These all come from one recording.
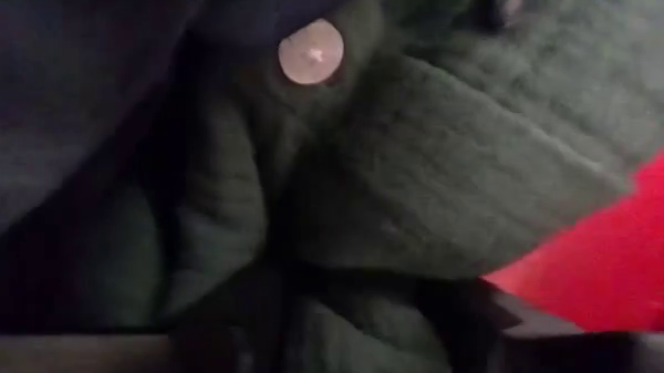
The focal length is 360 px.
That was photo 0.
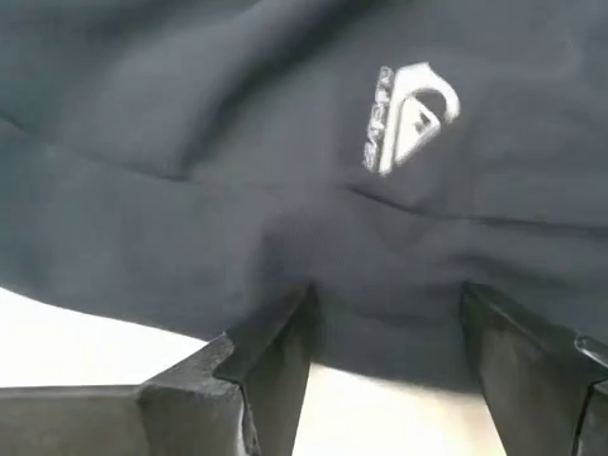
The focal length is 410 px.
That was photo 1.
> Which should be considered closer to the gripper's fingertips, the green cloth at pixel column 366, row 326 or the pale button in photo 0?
The green cloth
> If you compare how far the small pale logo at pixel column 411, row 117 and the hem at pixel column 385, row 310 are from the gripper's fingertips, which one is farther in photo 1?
The small pale logo
